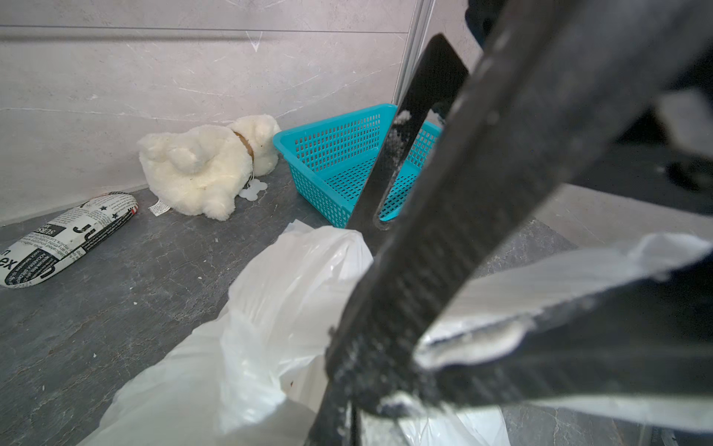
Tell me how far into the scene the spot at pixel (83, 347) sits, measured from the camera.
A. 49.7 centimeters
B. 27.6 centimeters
B.
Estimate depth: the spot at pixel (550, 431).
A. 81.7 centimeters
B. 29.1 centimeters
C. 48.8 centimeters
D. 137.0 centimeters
B.
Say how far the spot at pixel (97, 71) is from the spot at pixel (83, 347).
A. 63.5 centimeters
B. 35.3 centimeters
B.
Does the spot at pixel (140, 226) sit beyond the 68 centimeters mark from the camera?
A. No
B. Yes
A.
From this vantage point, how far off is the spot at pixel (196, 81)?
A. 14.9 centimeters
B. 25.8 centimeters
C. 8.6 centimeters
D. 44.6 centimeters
D.
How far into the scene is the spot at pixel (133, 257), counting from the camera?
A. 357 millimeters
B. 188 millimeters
A.
